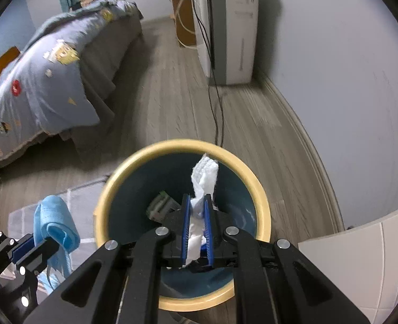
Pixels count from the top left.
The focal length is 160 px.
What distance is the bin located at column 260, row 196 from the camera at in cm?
Roughly 21.1 cm
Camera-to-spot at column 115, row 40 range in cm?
Roughly 73.8 cm
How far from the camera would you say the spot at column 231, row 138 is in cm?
Roughly 59.5 cm
